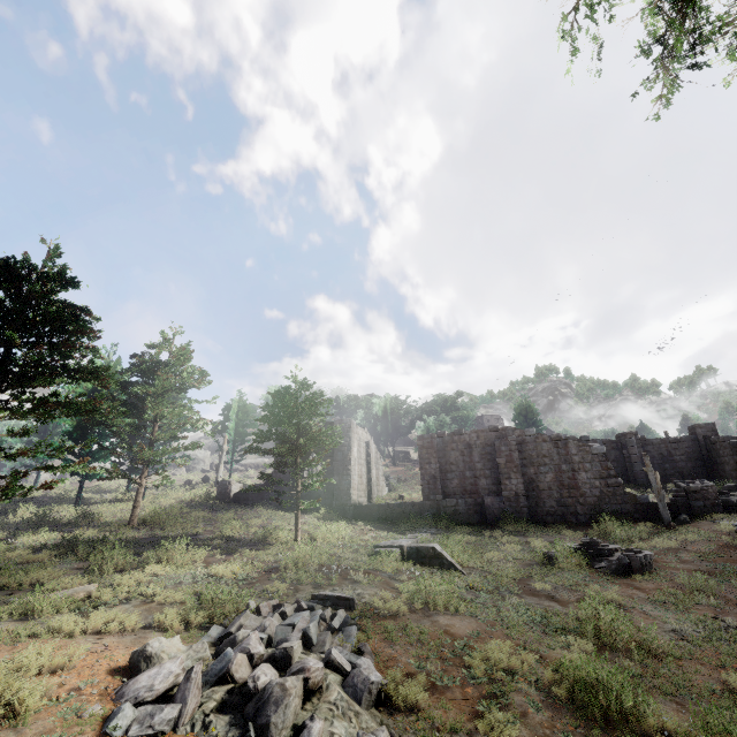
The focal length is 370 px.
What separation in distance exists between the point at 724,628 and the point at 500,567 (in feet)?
21.6

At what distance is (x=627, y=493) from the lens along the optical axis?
68.4 ft

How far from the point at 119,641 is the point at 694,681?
11440mm

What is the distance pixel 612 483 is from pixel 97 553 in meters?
24.6

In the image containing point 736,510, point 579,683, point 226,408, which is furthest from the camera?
point 226,408

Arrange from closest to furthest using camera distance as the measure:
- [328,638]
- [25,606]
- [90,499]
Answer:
[328,638]
[25,606]
[90,499]

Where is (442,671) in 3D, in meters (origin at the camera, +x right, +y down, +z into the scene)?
(1.41, 5.76, 7.00)

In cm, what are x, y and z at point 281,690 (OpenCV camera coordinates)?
(-116, 429, 491)

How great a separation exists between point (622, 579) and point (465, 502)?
1087 centimetres

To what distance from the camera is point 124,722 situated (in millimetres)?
4688

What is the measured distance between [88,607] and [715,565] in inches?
791

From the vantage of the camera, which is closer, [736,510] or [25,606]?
[25,606]

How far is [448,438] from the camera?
25.2m

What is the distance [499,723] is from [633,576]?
10.8 m

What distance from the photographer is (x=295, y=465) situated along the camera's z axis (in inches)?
695

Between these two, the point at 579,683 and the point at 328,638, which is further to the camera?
the point at 328,638

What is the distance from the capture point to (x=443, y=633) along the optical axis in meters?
8.38

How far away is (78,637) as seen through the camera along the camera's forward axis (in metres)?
7.15

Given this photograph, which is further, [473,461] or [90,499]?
[90,499]

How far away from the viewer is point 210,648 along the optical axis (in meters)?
7.42

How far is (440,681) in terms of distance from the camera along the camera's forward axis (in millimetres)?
6574

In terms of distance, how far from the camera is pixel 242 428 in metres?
40.9

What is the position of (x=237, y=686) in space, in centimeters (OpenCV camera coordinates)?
(-195, 475, 550)
